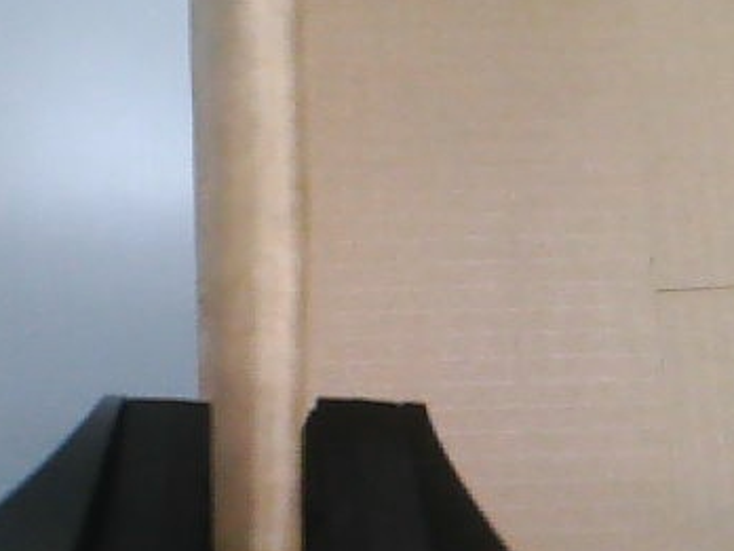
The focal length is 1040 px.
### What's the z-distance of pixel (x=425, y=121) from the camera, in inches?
Along the camera's viewing axis, pixel (x=425, y=121) is 12.7 inches out.

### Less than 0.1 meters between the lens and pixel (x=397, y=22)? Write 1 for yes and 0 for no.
0

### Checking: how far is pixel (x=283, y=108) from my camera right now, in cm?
From where the picture was taken, pixel (x=283, y=108) is about 9.3 centimeters away.

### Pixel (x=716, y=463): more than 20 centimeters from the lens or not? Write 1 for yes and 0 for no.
1

